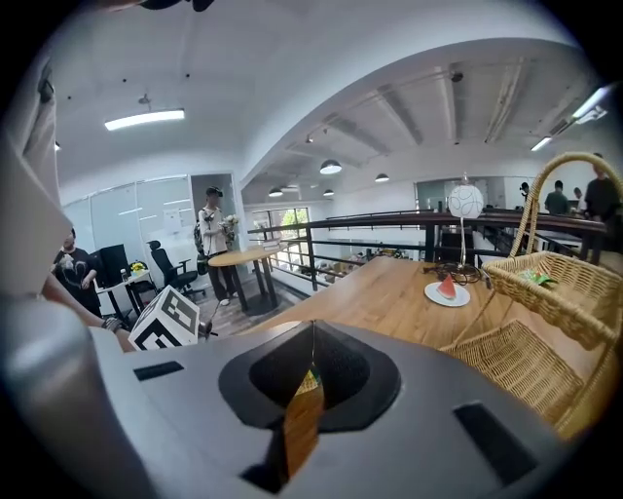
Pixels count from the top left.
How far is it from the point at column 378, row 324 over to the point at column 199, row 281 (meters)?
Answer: About 3.30 meters.
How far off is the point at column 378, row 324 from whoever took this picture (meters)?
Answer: About 0.35 meters.
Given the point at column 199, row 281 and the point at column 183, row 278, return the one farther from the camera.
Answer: The point at column 199, row 281.
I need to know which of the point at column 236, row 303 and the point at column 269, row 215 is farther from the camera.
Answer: The point at column 269, row 215.
